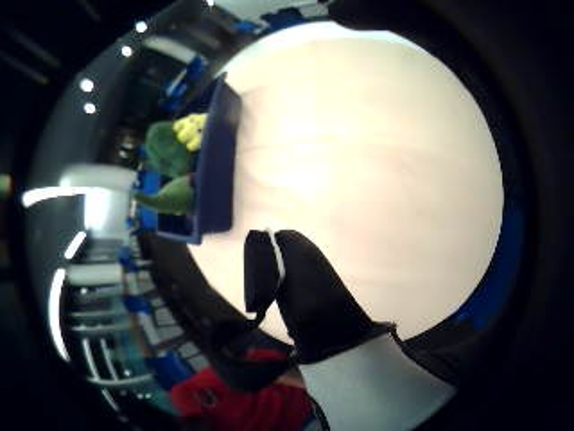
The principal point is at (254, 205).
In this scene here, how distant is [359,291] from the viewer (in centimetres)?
14.5

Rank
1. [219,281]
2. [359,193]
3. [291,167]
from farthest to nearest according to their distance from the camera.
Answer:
[219,281] → [291,167] → [359,193]

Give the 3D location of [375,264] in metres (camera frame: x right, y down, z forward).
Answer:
(0.161, 0.078, 0.138)

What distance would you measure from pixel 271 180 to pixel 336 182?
0.108 meters

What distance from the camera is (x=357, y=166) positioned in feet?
0.535

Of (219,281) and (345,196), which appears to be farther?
(219,281)

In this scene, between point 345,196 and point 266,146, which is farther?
point 266,146

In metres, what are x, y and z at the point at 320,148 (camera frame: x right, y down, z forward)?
(0.102, -0.092, 0.197)

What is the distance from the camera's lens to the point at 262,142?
262 mm

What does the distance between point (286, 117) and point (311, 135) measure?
0.226ft

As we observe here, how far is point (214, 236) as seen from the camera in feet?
1.066

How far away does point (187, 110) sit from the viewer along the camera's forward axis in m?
0.388

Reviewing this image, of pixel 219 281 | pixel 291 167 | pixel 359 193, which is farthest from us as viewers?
pixel 219 281

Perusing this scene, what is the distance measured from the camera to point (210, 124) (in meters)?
0.223

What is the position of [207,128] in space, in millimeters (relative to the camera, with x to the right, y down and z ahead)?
(-86, -140, 220)

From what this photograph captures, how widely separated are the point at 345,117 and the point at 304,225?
0.187 metres

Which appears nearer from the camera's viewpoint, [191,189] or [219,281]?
[191,189]

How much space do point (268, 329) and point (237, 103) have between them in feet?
1.707

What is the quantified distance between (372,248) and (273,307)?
19.4 centimetres

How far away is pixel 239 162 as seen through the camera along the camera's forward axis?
0.963 feet

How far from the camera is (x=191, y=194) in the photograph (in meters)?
0.206

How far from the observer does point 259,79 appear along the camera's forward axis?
11.25 inches

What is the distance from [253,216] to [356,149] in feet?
0.668
